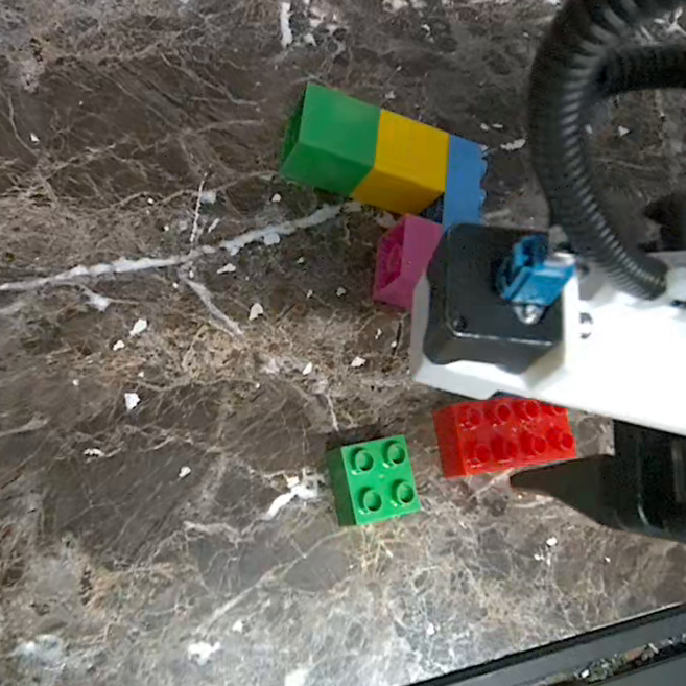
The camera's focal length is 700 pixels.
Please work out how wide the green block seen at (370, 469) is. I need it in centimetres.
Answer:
3.7
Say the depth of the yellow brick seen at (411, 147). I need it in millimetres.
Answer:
343
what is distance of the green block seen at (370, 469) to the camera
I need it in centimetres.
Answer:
30.4
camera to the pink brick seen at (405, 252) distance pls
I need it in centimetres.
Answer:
32.9
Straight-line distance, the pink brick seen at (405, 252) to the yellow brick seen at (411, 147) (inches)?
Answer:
2.0
